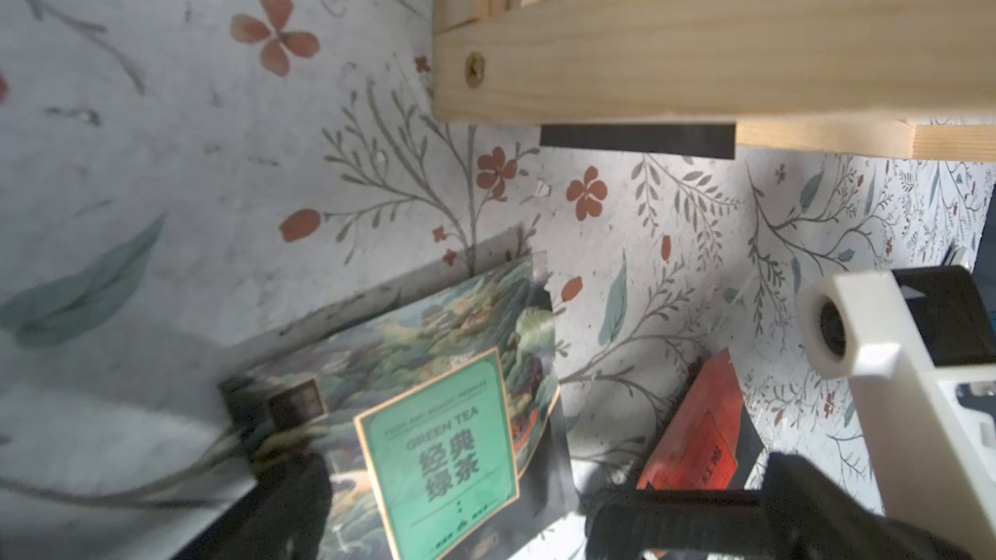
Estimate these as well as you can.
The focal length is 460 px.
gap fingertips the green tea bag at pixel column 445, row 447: 41 mm
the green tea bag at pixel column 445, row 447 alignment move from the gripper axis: left 26 mm, then down 22 mm
